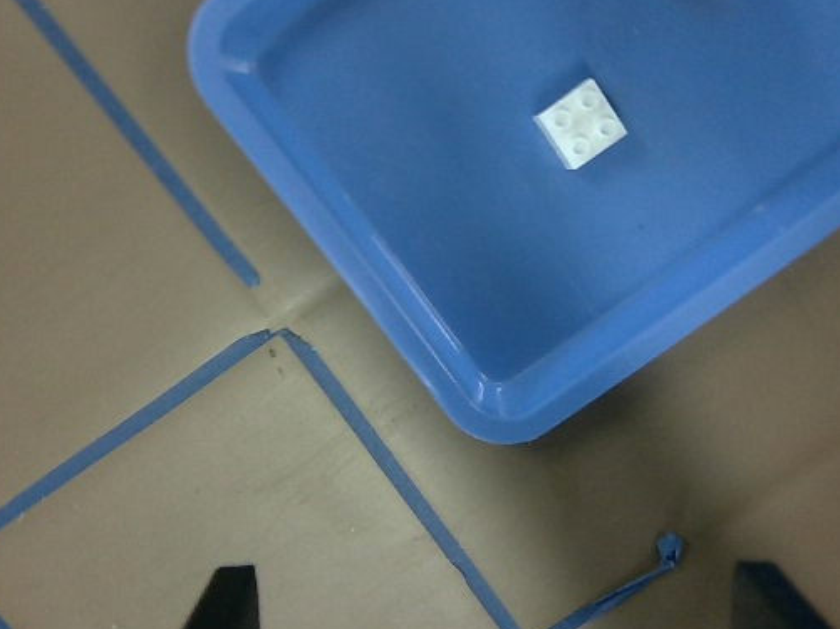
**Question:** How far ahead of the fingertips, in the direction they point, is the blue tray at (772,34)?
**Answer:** approximately 0.260 m

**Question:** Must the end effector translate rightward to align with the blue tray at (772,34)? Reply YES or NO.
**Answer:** YES

